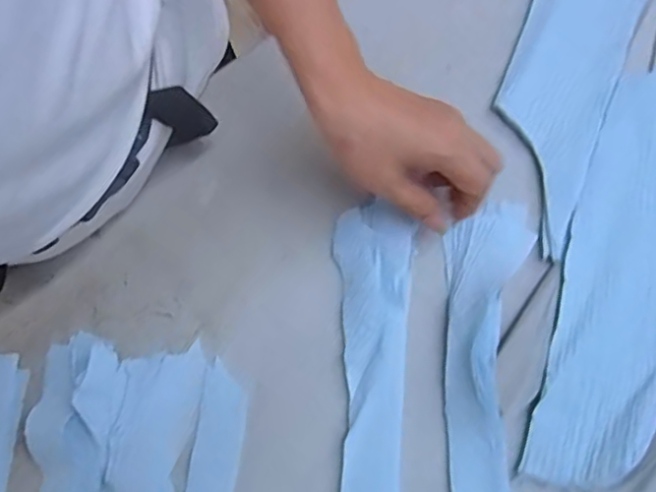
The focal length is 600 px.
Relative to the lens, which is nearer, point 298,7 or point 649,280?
point 298,7

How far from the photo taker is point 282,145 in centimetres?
49.0

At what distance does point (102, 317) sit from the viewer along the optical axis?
0.459 m

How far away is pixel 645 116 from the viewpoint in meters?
0.461

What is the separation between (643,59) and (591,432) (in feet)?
0.986

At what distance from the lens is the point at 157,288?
0.464 m

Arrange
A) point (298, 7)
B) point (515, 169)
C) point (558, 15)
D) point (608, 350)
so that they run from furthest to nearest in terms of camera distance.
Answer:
point (558, 15) > point (515, 169) > point (608, 350) > point (298, 7)

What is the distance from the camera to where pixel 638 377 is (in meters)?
0.403

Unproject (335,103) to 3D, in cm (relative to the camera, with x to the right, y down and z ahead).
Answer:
(0.5, -8.9, 37.4)

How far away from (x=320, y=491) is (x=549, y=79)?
36.5 cm

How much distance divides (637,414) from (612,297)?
0.081 meters

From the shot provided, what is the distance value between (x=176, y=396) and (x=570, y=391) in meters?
0.276

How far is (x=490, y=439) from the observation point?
1.304 ft

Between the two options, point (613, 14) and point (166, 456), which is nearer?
point (166, 456)

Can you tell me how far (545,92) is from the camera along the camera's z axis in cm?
48.1

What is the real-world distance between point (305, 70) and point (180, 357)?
226 mm

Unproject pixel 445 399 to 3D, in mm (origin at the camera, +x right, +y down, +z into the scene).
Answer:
(82, 107, 417)

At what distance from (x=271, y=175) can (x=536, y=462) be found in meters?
0.288

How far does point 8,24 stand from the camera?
0.242m

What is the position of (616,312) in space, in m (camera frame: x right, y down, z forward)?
(0.204, 0.047, 0.419)

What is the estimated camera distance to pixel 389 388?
415 millimetres

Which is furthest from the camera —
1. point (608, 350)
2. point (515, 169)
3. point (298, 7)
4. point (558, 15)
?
point (558, 15)

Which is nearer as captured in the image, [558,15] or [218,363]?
[218,363]
